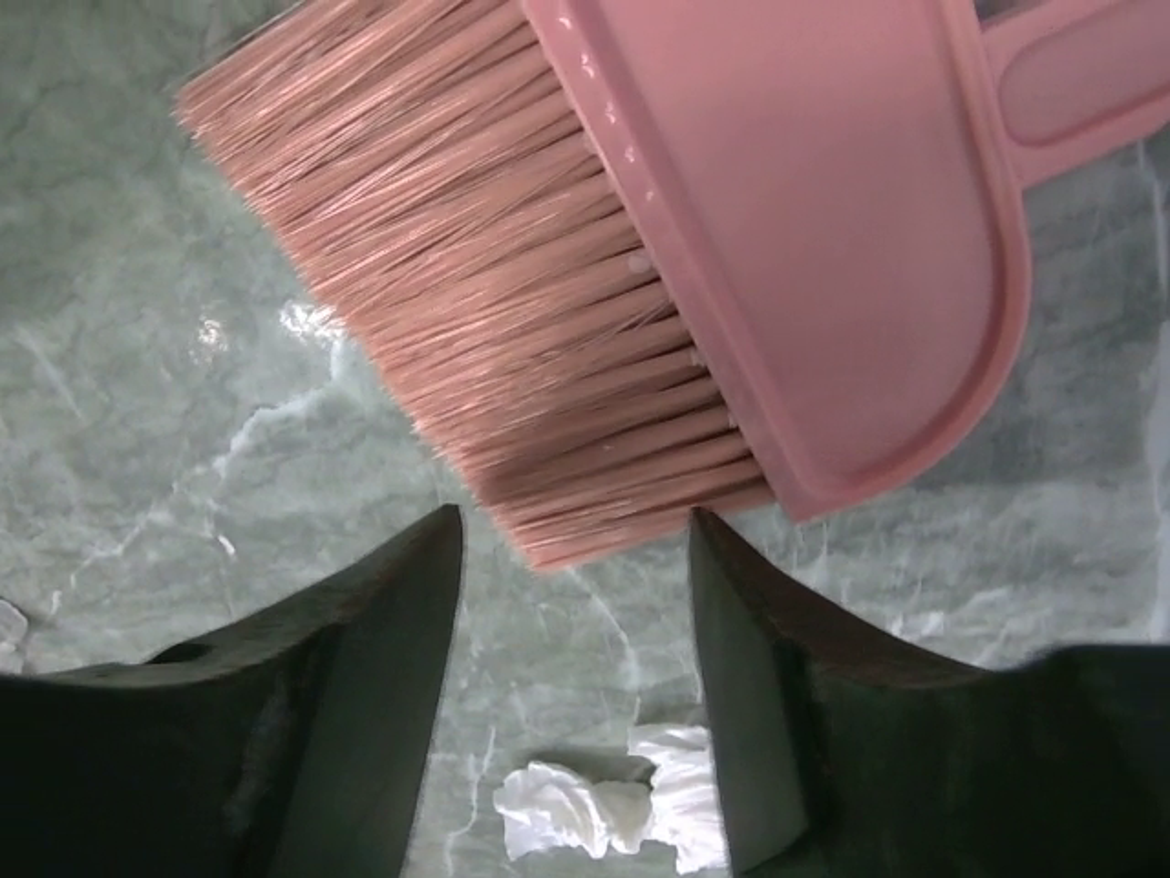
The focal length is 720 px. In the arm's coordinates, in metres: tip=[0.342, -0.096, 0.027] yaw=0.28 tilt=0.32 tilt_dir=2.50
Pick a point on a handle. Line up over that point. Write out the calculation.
Handle: at (1079, 64)
Spot straight below the gripper: (580, 502)
Offset right in the image ≈ 0.070 m
Offset up in the image ≈ 0.086 m
Image right, in the arm's axes = (cos(yaw), sin(yaw)) = (cos(0.28), sin(0.28)) = (0.961, 0.276)
Image up, in the arm's axes = (-sin(yaw), cos(yaw)) = (-0.276, 0.961)
Move = offset right × image right + offset up × image up = 0.070 × (0.961, 0.276) + 0.086 × (-0.276, 0.961) = (0.044, 0.102) m
New position = tip + move = (0.342, -0.096) + (0.044, 0.102) = (0.386, 0.006) m
Distance to move = √(0.044² + 0.102²) = 0.111 m
Lined up before the move (within 0.02 m)? 0.111 ≥ 0.02, so no
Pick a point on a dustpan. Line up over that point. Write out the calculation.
Dustpan: at (823, 163)
Spot straight below the gripper: (580, 502)
Offset right in the image ≈ 0.038 m
Offset up in the image ≈ 0.072 m
Image right, in the arm's axes = (cos(yaw), sin(yaw)) = (cos(0.28), sin(0.28)) = (0.961, 0.276)
Image up, in the arm's axes = (-sin(yaw), cos(yaw)) = (-0.276, 0.961)
Move = offset right × image right + offset up × image up = 0.038 × (0.961, 0.276) + 0.072 × (-0.276, 0.961) = (0.017, 0.080) m
New position = tip + move = (0.342, -0.096) + (0.017, 0.080) = (0.359, -0.016) m
Distance to move = √(0.017² + 0.080²) = 0.082 m
Lined up before the move (within 0.02 m)? 0.082 ≥ 0.02, so no
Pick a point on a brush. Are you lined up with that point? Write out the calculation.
Brush: at (489, 236)
Spot straight below the gripper: (580, 502)
Offset right in the image ≈ -0.014 m
Offset up in the image ≈ 0.058 m
Image right, in the arm's axes = (cos(yaw), sin(yaw)) = (cos(0.28), sin(0.28)) = (0.961, 0.276)
Image up, in the arm's axes = (-sin(yaw), cos(yaw)) = (-0.276, 0.961)
Move = offset right × image right + offset up × image up = -0.014 × (0.961, 0.276) + 0.058 × (-0.276, 0.961) = (-0.029, 0.052) m
New position = tip + move = (0.342, -0.096) + (-0.029, 0.052) = (0.313, -0.044) m
Distance to move = √((-0.029)² + 0.052²) = 0.060 m
Lined up (within 0.02 m)? 0.060 ≥ 0.02, so no
